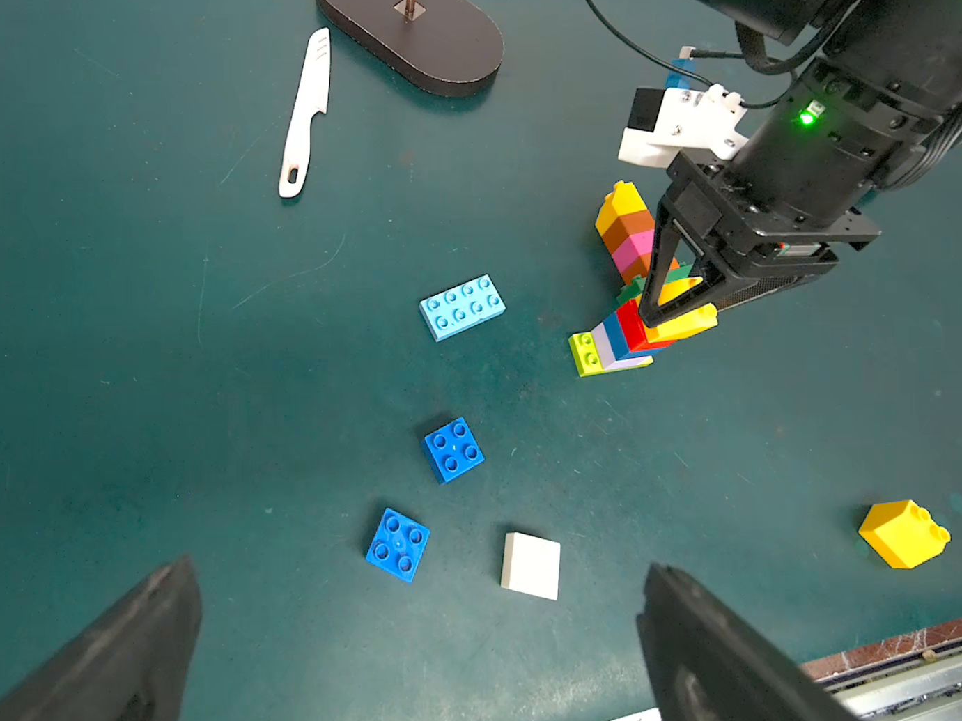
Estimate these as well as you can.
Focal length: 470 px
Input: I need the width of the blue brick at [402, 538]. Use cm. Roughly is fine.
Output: 3 centimetres
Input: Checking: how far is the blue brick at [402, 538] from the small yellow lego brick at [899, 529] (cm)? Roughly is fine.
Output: 36 centimetres
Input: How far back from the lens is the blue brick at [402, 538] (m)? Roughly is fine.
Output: 0.30 metres
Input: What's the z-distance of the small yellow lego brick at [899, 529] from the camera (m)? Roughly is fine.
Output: 0.34 metres
